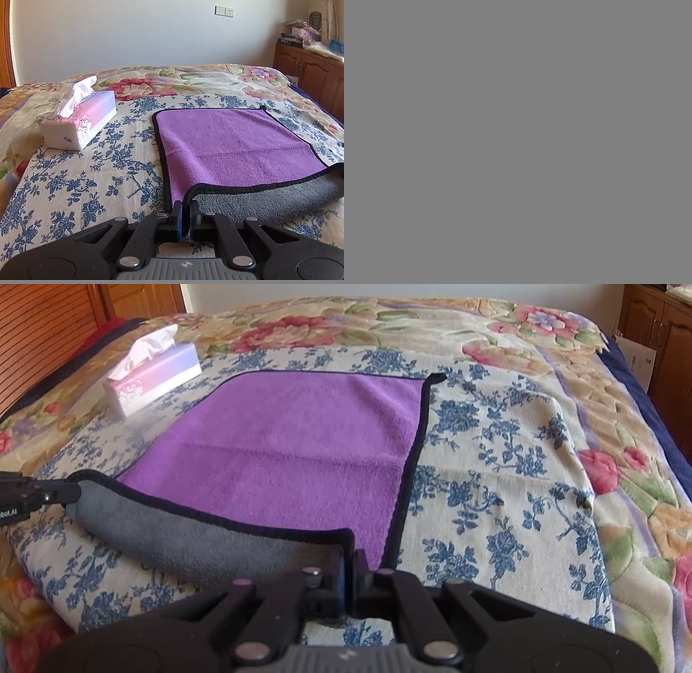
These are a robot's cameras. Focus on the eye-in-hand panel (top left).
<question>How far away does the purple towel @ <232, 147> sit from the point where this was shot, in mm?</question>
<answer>271</answer>
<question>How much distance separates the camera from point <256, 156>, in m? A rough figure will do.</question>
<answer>0.25</answer>
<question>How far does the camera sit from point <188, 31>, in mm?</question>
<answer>1290</answer>
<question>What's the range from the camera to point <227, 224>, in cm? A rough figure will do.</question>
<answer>8</answer>
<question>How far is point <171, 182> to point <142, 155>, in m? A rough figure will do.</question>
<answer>0.07</answer>
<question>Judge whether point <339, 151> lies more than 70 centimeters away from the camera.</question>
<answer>no</answer>
